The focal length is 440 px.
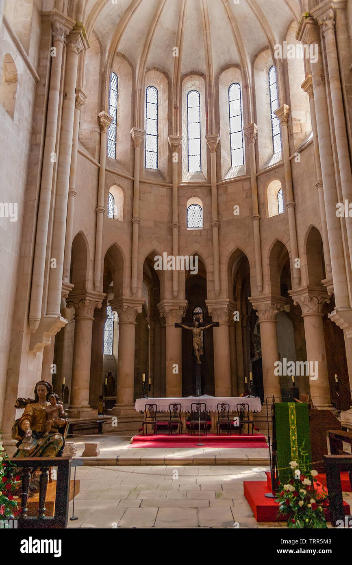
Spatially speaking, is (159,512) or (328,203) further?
(328,203)

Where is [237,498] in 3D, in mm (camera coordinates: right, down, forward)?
(920, 3228, 6523)

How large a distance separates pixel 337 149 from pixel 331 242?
2476mm

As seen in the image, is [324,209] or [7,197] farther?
[324,209]

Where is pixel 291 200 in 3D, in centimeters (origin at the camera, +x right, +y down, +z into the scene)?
(434, -308, 1644)

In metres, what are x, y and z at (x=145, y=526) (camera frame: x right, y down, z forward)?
(-0.36, 2.88, 5.17)

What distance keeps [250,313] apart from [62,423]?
17.9m

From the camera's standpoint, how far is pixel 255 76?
64.0 ft

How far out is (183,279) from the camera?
60.2 feet

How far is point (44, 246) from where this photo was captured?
1058cm

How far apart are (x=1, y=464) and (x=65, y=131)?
9825mm

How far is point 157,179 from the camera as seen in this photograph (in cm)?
1938

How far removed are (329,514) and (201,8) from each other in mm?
20162

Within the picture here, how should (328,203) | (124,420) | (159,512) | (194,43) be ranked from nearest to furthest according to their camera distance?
1. (159,512)
2. (328,203)
3. (124,420)
4. (194,43)

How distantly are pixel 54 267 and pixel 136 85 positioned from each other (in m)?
12.1

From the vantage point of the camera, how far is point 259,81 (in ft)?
64.4

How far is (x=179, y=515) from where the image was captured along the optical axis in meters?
5.66

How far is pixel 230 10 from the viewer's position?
1872 centimetres

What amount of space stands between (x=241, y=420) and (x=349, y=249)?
6890 mm

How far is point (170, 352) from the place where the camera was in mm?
17500

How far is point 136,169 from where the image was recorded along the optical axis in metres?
18.7
